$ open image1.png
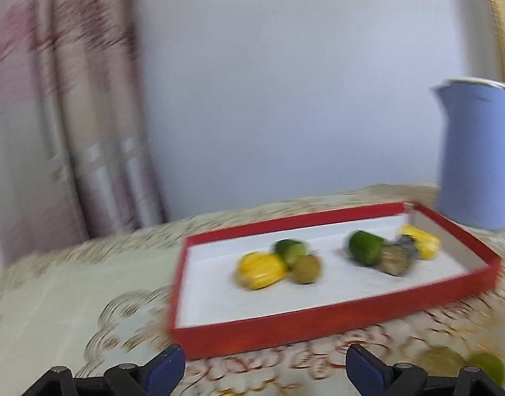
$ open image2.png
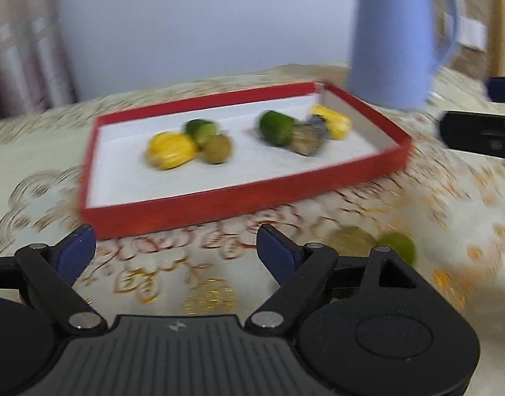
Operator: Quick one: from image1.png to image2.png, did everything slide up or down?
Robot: up
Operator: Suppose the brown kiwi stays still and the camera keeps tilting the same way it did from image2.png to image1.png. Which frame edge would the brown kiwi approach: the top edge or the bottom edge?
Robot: the bottom edge
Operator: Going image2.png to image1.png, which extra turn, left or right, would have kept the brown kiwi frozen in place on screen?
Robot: right
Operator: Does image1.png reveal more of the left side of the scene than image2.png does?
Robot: yes
